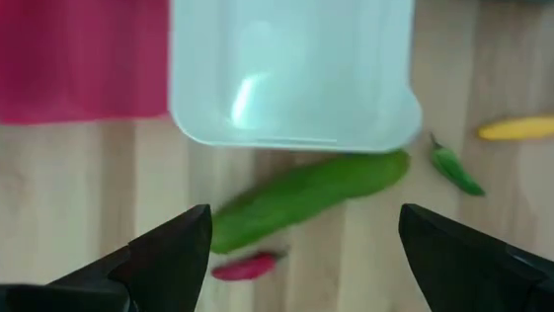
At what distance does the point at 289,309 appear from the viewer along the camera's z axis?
0.265 m

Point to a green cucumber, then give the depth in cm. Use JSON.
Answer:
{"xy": [309, 197], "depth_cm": 21.9}

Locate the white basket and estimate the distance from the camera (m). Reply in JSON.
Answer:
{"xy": [293, 73], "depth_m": 0.249}

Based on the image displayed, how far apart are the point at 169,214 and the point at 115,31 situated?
15.4cm

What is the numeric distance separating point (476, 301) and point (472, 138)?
0.700 feet

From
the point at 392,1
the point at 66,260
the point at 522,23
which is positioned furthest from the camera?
the point at 66,260

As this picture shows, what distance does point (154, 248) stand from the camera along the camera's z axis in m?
0.073

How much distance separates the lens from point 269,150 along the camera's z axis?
0.256 meters

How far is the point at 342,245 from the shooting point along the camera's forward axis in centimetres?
25.9

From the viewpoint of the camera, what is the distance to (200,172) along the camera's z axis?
260 mm

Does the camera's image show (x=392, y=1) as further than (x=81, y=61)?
No

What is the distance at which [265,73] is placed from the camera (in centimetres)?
25.0

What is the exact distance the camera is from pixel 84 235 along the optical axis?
268 mm

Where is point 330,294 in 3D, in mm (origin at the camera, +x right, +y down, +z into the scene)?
(44, 116, 262)

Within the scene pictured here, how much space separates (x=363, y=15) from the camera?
0.243 m

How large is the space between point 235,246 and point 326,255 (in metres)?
0.077

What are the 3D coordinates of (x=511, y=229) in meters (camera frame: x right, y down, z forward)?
(0.188, 0.059, 0.252)

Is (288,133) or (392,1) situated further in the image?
(288,133)

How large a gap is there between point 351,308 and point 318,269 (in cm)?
4.4
